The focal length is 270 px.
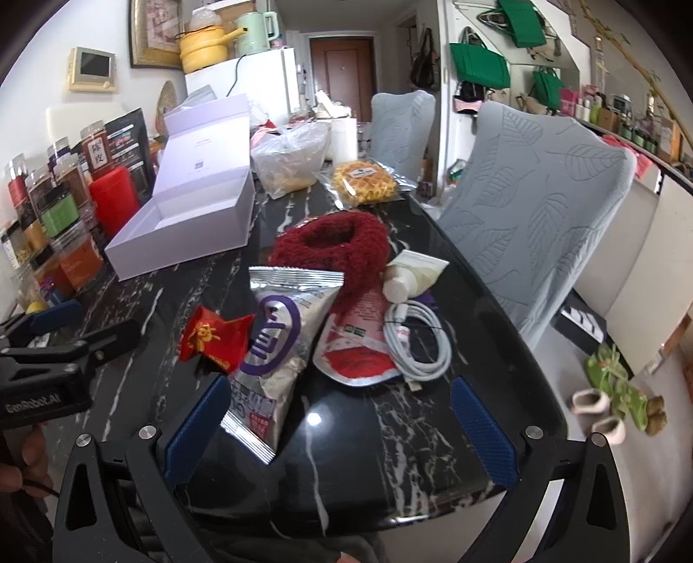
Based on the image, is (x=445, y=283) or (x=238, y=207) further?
(x=238, y=207)

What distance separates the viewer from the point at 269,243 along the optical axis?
333 mm

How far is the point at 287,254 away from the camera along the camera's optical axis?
0.590 ft

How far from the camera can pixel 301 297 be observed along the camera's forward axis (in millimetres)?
160

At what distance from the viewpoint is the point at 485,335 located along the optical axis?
7.86 inches

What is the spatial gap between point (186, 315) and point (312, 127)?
40.3cm

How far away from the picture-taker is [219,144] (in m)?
0.473

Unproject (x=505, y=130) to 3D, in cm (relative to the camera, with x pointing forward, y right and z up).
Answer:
(43.2, 37.3, 37.4)

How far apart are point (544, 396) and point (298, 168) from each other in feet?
1.554

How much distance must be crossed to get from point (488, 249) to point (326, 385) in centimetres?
46.5

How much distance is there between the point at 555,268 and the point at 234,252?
0.492 m

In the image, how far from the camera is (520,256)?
1.334ft

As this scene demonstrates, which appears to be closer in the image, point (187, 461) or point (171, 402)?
point (187, 461)

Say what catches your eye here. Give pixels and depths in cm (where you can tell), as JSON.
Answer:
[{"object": "coiled white cable", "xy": [420, 342]}, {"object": "white tube", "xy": [412, 273], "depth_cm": 21.4}, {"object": "silver snack bag", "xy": [277, 347], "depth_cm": 14.7}, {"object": "red-and-silver sachet", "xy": [360, 351], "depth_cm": 19.1}, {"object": "dark red fuzzy scarf", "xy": [342, 247], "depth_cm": 18.4}, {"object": "small red sweet packet", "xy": [217, 336], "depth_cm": 18.2}]

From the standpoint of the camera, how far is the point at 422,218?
35.9cm

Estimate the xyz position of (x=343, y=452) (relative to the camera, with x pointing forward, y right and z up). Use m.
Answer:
(0.143, 0.002, -0.096)

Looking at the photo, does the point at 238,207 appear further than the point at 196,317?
Yes

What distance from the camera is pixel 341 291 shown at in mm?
183
